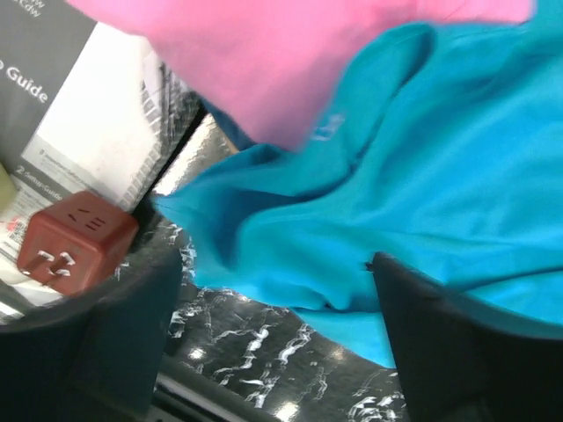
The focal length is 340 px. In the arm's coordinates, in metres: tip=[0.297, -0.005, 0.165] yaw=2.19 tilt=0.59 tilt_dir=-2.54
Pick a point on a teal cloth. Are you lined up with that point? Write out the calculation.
Teal cloth: at (428, 166)
Where the gripper would land: (277, 215)
Offset right in the image: about 0.107 m
Offset up in the image: about 0.027 m
Image right, in the arm's axes = (cos(yaw), sin(yaw)) = (cos(2.19), sin(2.19)) = (-0.580, 0.814)
Image up, in the arm's axes = (-sin(yaw), cos(yaw)) = (-0.814, -0.580)
Move = offset right * image right + offset up * image up = 0.107 * (-0.580, 0.814) + 0.027 * (-0.814, -0.580) = (-0.084, 0.071) m
New position = tip + move = (0.297, -0.005) + (-0.084, 0.071) = (0.213, 0.066) m
Distance to move = sqrt((-0.084)^2 + 0.071^2) = 0.110 m
Lined up (within 0.02 m)? 0.110 >= 0.02, so no
